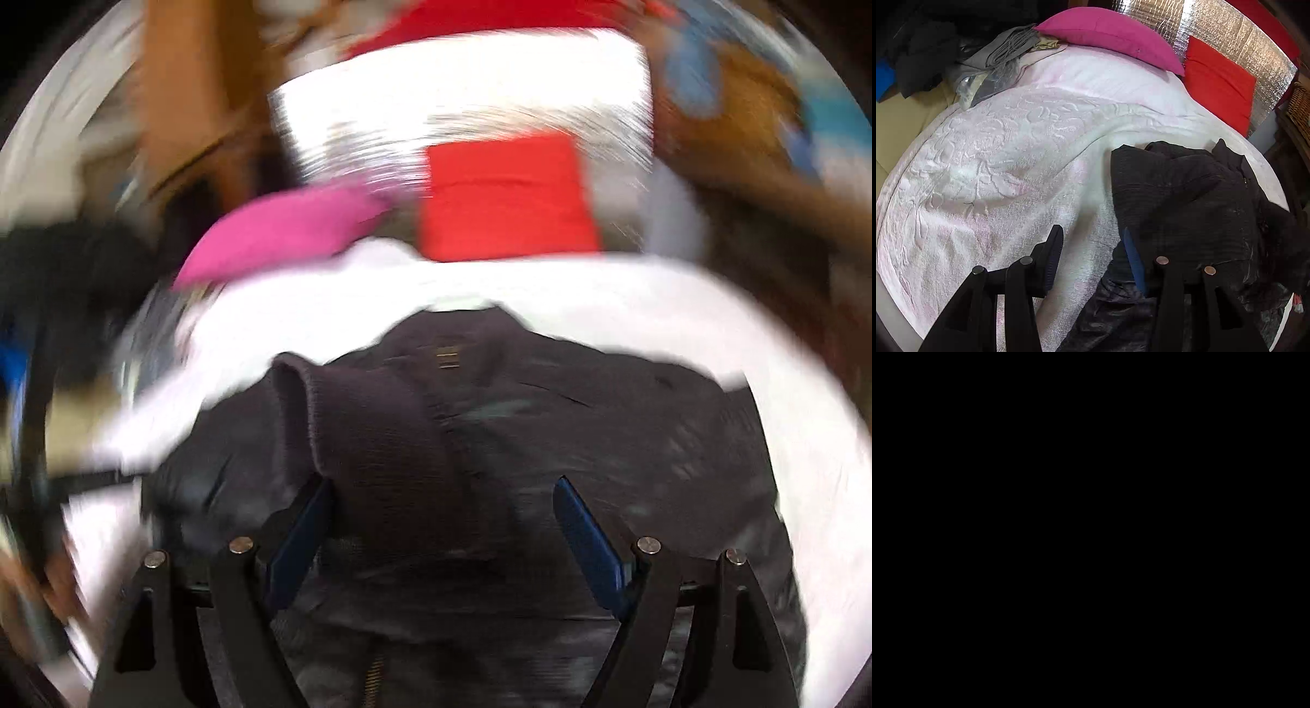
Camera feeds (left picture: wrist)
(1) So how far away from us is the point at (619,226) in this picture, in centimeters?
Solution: 75.2 cm.
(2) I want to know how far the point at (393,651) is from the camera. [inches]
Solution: 4.9 in.
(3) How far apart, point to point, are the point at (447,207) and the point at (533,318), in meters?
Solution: 0.454 m.
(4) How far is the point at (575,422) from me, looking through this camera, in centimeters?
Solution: 22.1 cm.
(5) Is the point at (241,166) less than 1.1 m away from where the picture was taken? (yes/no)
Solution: Yes.
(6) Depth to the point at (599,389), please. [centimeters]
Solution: 23.9 cm.
